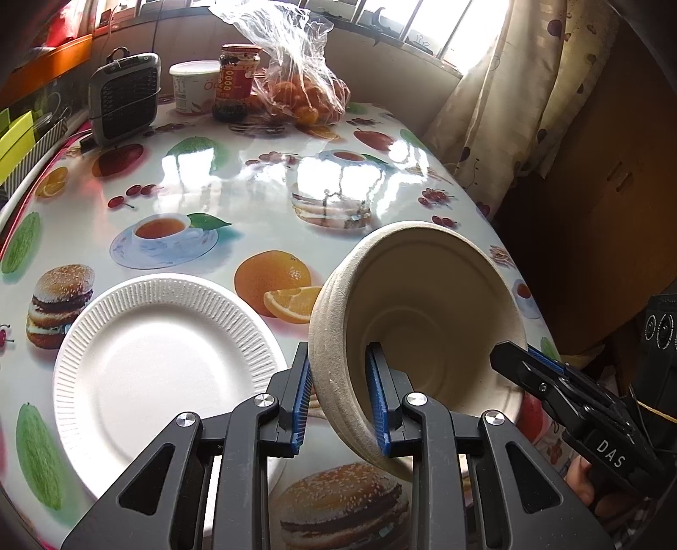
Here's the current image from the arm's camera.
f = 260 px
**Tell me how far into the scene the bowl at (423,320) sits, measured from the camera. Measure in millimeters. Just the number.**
158

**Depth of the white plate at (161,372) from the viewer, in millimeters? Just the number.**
140

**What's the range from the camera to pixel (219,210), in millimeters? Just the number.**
231

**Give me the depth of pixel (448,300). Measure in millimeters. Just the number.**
153

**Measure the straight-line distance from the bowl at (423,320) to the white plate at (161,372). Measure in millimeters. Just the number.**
179

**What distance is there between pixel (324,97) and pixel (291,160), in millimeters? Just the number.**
174

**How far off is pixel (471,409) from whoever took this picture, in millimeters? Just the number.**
129

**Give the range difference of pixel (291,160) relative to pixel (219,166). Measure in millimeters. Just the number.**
45

